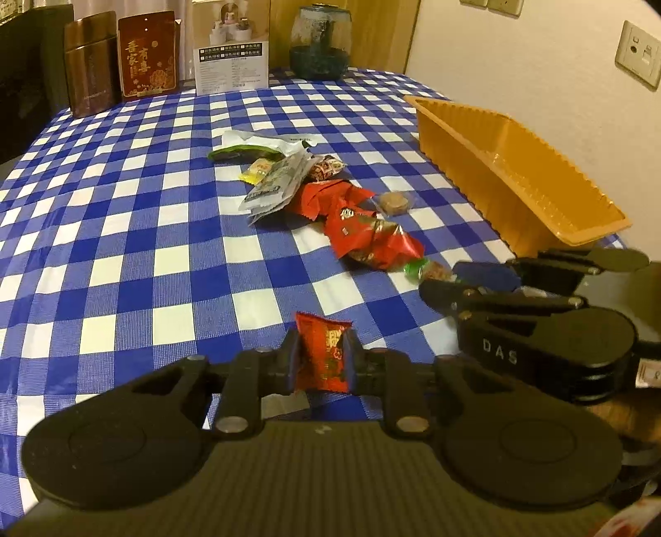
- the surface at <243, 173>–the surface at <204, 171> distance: 1.7 inches
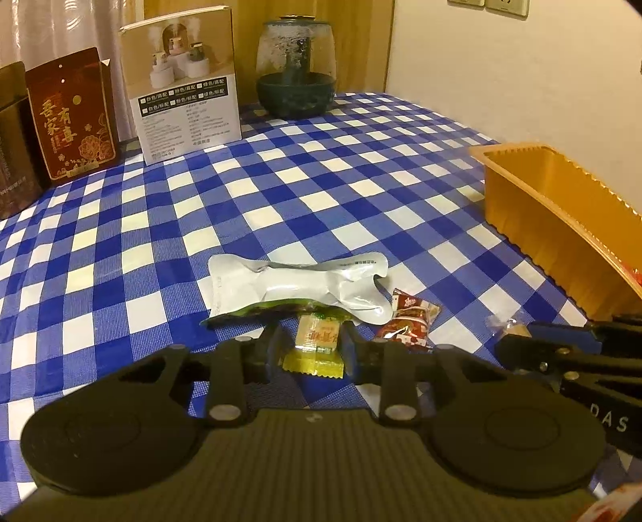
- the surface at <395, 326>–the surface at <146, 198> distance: 10.3 inches
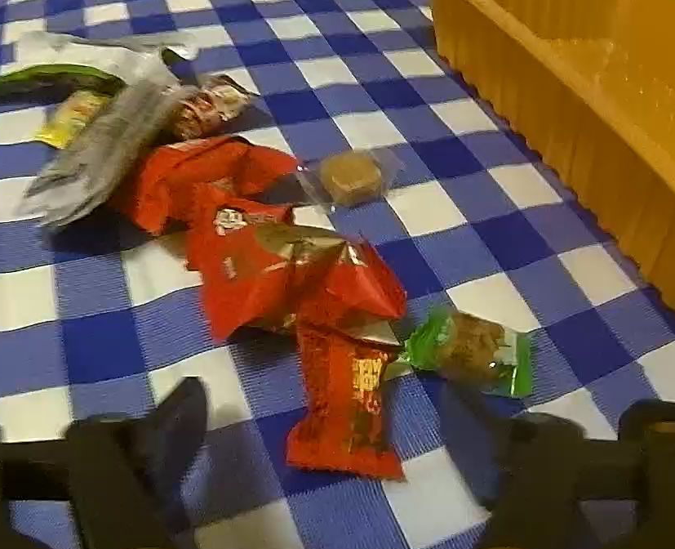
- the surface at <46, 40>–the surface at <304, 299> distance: 8.5 inches
